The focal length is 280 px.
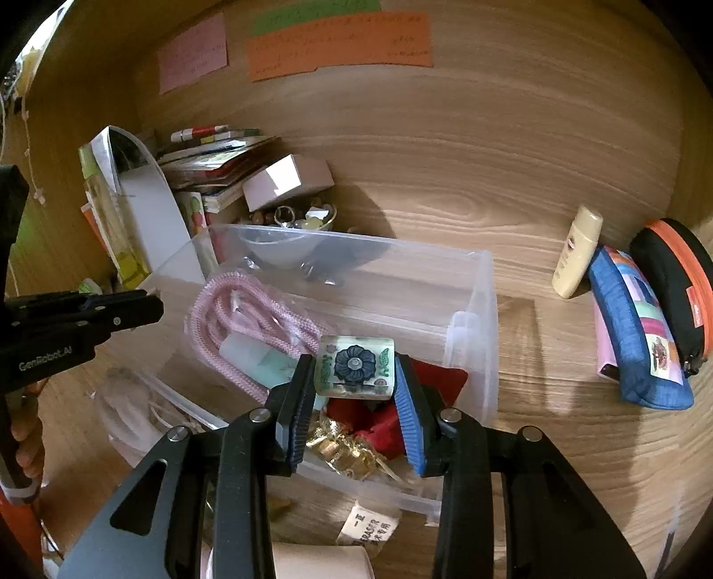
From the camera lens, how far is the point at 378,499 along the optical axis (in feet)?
0.247

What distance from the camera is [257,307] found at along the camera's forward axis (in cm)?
18.6

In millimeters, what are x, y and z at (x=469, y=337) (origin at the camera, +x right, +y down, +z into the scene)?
(83, 29, 180)

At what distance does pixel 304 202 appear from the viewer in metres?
0.278

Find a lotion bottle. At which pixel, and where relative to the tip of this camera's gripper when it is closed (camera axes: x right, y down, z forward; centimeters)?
(577, 254), offset (22.3, -7.8, 7.4)

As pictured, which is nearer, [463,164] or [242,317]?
[242,317]

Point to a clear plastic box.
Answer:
[486, 312]

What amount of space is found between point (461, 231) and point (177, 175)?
1.034 ft

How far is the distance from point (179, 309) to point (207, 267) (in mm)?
53

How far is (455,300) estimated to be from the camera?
0.671ft

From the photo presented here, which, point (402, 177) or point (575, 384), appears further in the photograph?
point (402, 177)

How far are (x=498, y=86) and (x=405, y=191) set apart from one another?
6.19 inches

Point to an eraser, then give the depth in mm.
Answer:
(370, 526), 98 mm

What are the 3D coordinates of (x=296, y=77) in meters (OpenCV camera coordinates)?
(-0.061, -0.238, 0.225)

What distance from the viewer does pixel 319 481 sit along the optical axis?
0.082 meters

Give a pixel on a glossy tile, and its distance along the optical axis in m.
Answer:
(355,365), 0.115 m

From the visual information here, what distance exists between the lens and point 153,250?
0.960 feet

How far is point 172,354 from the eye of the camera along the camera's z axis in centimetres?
21.6

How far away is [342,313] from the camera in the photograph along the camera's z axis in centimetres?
24.5

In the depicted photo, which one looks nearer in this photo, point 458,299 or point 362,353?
point 362,353

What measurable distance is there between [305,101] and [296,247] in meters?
0.171

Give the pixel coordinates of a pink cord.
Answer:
(250, 321)
